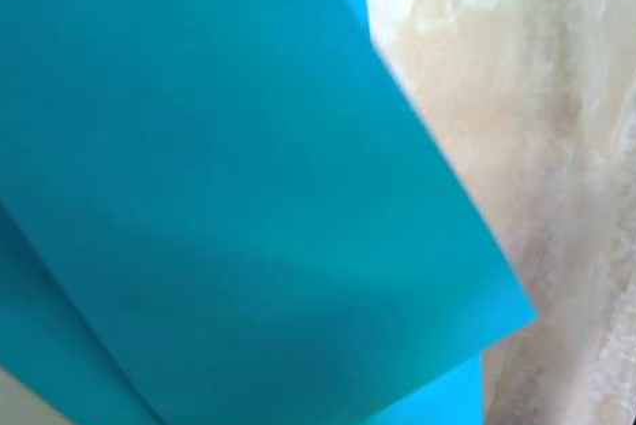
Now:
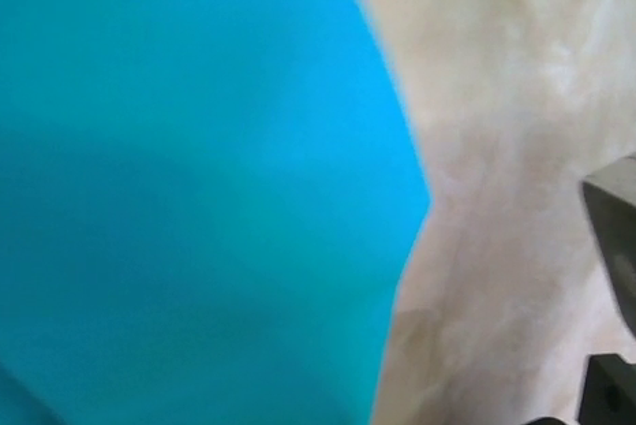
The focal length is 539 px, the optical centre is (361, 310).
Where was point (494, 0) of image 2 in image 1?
[557, 128]
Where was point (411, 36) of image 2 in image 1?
[502, 163]
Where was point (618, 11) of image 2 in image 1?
out of view
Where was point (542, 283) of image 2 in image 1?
[570, 359]
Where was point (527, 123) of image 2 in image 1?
[571, 224]
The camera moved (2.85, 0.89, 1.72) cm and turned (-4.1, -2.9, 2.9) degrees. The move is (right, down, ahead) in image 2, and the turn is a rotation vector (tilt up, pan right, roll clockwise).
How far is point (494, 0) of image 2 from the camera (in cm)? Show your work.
Same point in image 1: (557, 128)
Lens distortion: small
Corrected for the turn = (557, 128) rotated by (4.1, 2.9, -2.9) degrees = (584, 69)
Parallax in x = 584 - 494 = 90 px
Pixels from centre = 584 - 361 = 223 px
Depth = (focal length * move right - pixels from centre * move ahead) / parallax = (539 * 2.85 - 223 * 1.72) / 90 = (1536.15 - 383.56) / 90 = 1152.59 / 90 = 12.8 cm
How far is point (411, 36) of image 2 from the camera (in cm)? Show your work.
Same point in image 1: (502, 163)
Lens distortion: small
Corrected for the turn = (502, 163) rotated by (4.1, 2.9, -2.9) degrees = (526, 110)
Parallax in x = 526 - 411 = 115 px
Pixels from centre = 526 - 361 = 165 px
Depth = (focal length * move right - pixels from centre * move ahead) / parallax = (539 * 2.85 - 165 * 1.72) / 115 = (1536.15 - 283.8) / 115 = 1252.35 / 115 = 10.9 cm
